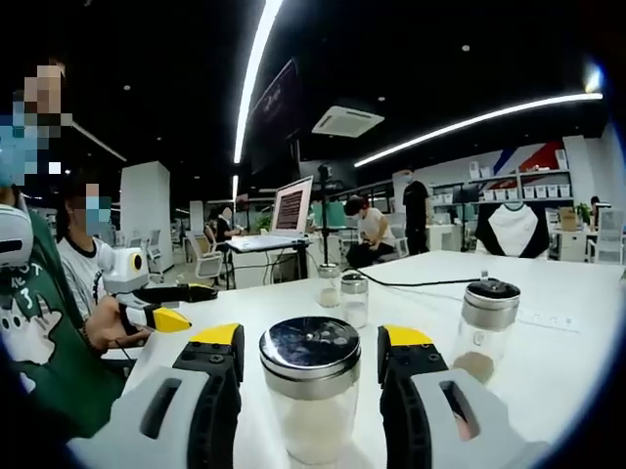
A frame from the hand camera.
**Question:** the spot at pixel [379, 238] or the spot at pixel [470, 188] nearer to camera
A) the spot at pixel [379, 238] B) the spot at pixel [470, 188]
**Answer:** A

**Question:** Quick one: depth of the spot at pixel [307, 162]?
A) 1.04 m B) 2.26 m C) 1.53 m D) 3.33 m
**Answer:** B

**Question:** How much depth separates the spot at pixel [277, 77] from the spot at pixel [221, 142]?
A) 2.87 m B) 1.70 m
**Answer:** A

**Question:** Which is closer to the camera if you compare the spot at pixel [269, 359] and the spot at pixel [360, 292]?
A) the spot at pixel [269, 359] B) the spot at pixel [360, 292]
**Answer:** A

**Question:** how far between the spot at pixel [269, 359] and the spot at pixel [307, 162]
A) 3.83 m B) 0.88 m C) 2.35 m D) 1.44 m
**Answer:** C

